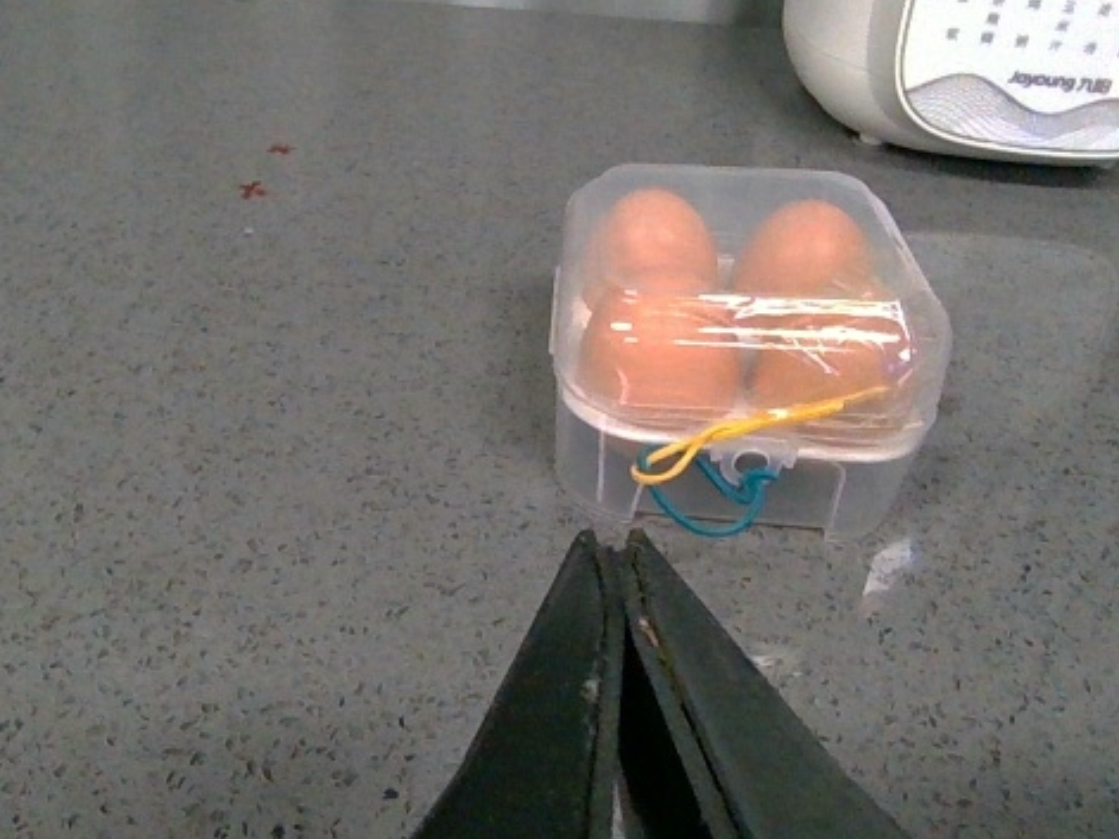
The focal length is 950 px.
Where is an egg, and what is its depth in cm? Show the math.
Position in the image: (659, 362)
Edges: (580, 352), (743, 368)
Size in pixels = sqrt((743 - 580)^2 + (368 - 352)^2) = 164 px
Physical size ≈ 4.1 cm
Distance = focal length * physical size / size in pixels = 950 * 4.1 / 164 = 23.7 cm
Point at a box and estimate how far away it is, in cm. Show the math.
Position in the image: (754, 310)
Edges: (550, 343), (946, 359)
Size in pixels = sqrt((946 - 550)^2 + (359 - 343)^2) = 396 px
Physical size ≈ 9.8 cm
Distance = focal length * physical size / size in pixels = 950 * 9.8 / 396 = 23.5 cm
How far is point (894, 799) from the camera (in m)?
0.19
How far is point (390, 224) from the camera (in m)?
0.40
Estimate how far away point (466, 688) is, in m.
0.21
